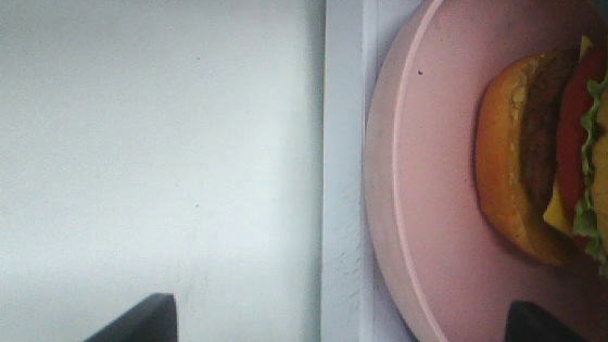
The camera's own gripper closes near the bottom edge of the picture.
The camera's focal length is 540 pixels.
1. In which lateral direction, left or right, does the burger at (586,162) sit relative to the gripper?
Right.
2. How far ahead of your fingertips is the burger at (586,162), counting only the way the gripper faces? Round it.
11 cm.
